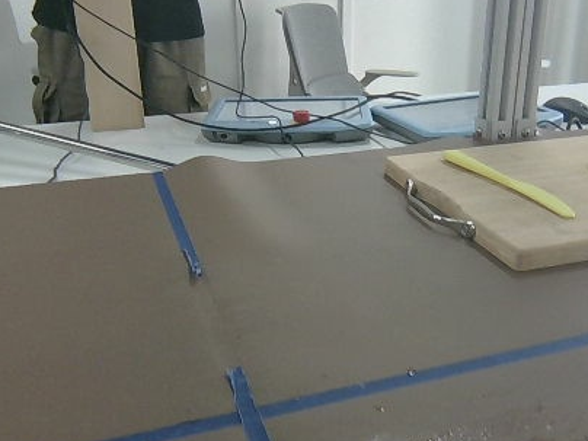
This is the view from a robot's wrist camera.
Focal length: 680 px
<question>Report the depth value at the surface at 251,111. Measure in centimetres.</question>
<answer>124 cm</answer>
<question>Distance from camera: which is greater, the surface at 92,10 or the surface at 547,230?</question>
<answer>the surface at 92,10</answer>
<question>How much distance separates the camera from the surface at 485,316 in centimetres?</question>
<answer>41 cm</answer>
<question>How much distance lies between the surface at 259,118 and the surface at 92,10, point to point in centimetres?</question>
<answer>33 cm</answer>
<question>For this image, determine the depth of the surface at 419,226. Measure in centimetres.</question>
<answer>55 cm</answer>
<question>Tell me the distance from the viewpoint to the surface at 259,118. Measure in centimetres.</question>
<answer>119 cm</answer>
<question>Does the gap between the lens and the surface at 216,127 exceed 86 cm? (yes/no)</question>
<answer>yes</answer>
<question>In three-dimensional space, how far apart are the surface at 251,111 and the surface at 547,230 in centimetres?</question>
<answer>82 cm</answer>
